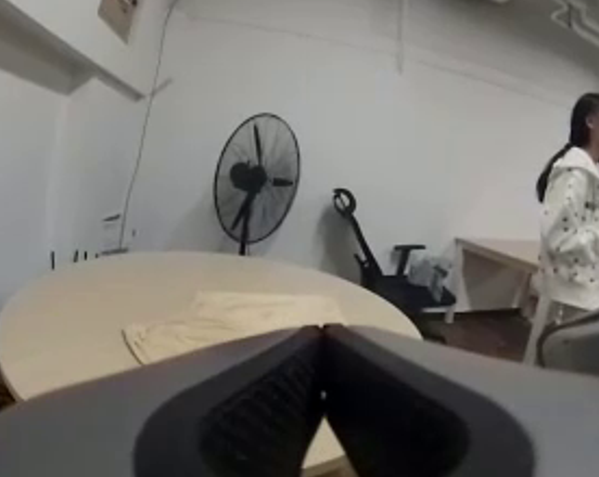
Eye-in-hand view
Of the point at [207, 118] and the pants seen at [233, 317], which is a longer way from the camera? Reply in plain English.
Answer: It would be the point at [207, 118].
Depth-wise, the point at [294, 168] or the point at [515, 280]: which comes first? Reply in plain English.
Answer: That would be the point at [294, 168].
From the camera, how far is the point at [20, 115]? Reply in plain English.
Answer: It's about 0.95 m away.
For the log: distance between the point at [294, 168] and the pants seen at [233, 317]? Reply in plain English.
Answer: Best guess: 1.47 m.
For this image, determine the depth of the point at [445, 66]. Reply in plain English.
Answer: I'd estimate 2.20 m.
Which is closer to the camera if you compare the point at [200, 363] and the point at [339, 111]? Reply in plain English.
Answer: The point at [200, 363], by the look of it.
